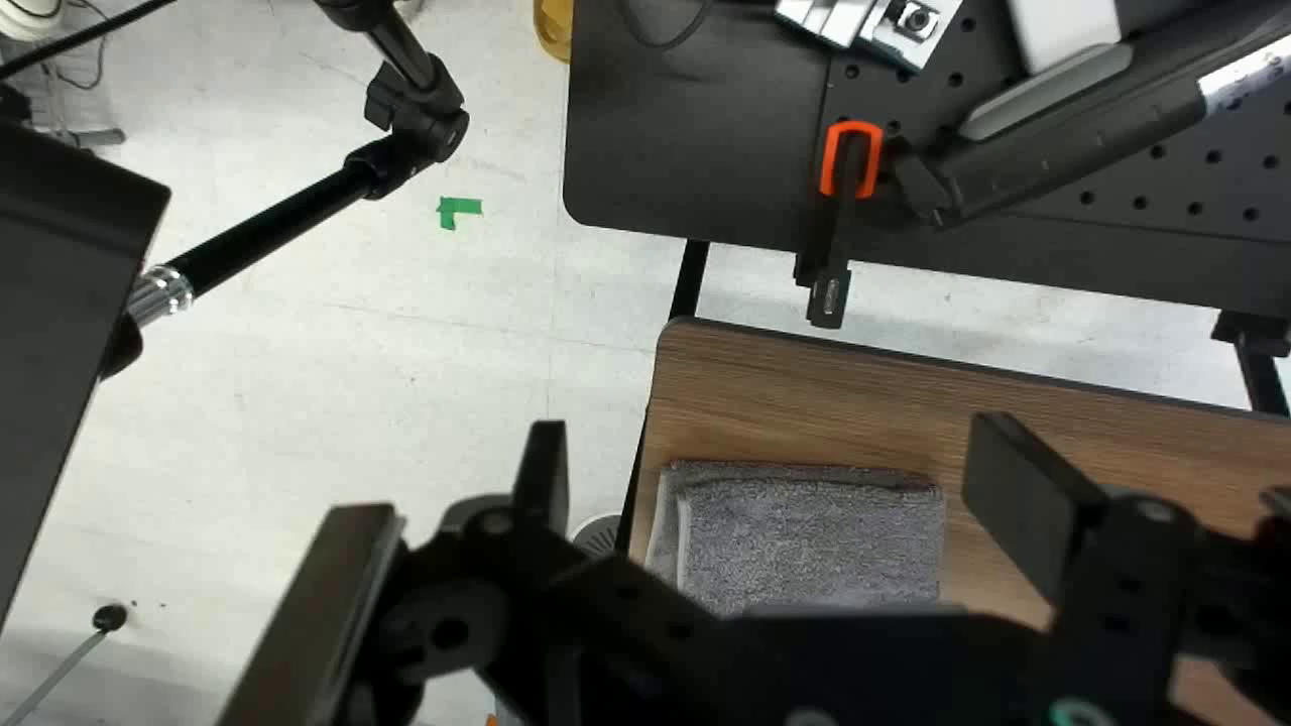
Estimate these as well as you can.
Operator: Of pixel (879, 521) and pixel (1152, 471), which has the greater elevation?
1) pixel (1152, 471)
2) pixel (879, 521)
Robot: 2)
